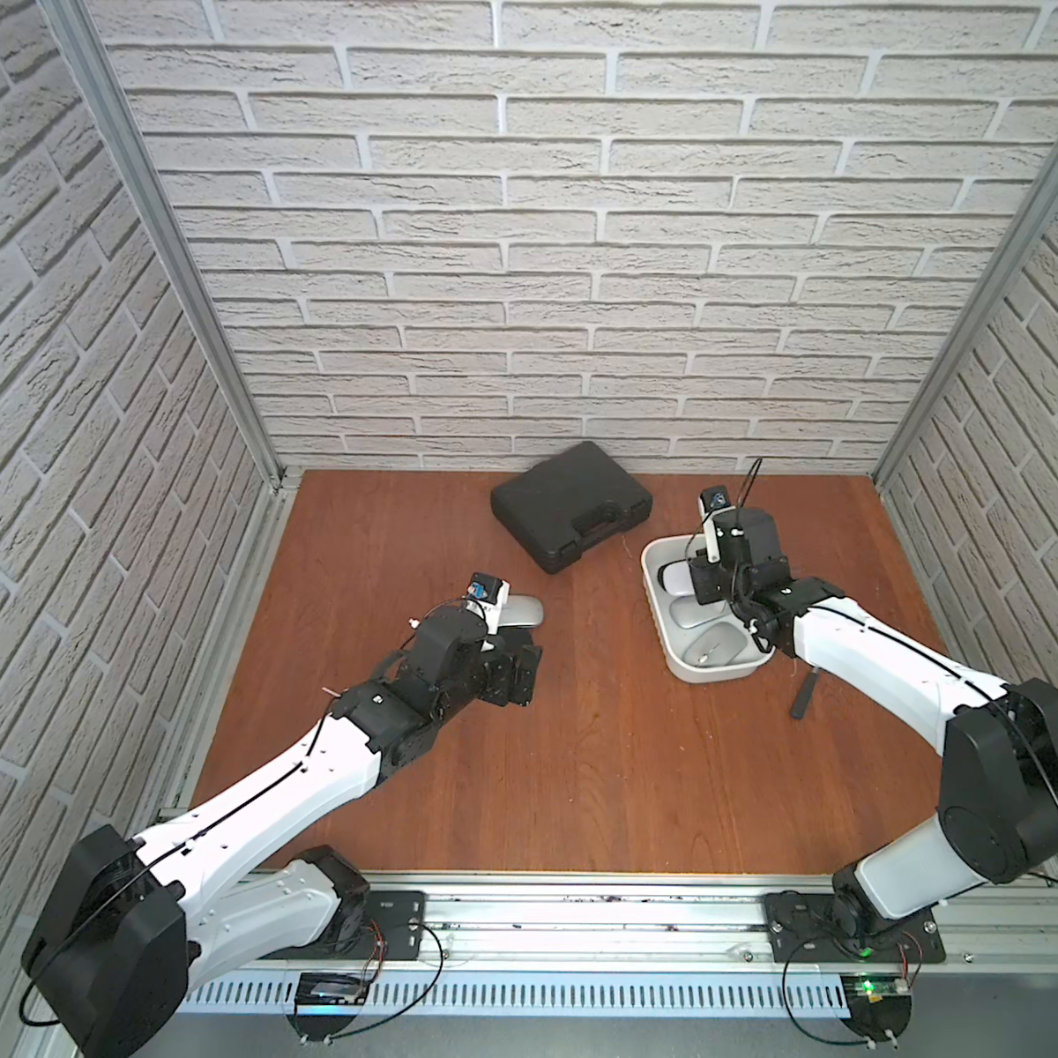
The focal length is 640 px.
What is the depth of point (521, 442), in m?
1.218
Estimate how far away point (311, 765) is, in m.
0.521
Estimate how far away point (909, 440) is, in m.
1.161
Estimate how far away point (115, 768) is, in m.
0.823
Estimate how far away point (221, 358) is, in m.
1.039
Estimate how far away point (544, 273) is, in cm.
95.9
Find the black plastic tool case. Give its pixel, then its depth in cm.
(559, 505), 111.7 cm
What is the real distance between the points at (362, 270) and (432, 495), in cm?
40.8
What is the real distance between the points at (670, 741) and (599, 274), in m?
0.695
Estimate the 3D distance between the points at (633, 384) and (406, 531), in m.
0.480
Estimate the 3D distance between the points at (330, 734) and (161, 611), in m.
0.516
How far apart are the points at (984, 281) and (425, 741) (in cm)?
101.4
